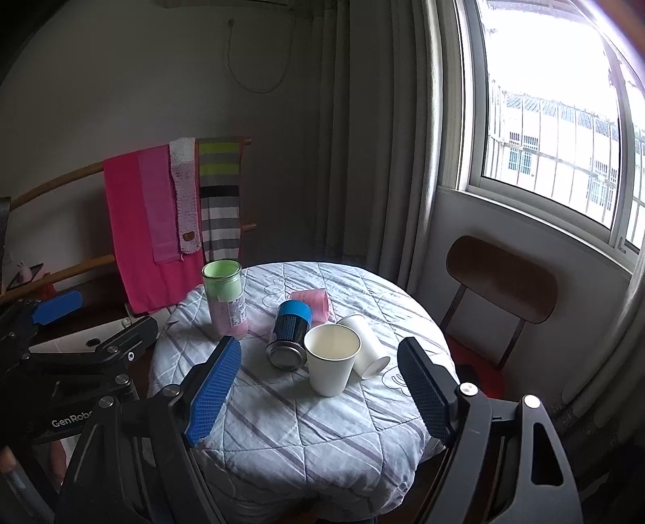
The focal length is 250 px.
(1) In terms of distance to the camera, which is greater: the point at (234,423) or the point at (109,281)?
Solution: the point at (109,281)
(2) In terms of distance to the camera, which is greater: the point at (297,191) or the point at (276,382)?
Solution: the point at (297,191)
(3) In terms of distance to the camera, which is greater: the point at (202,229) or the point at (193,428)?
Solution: the point at (202,229)
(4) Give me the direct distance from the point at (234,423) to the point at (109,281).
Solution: 142.9cm
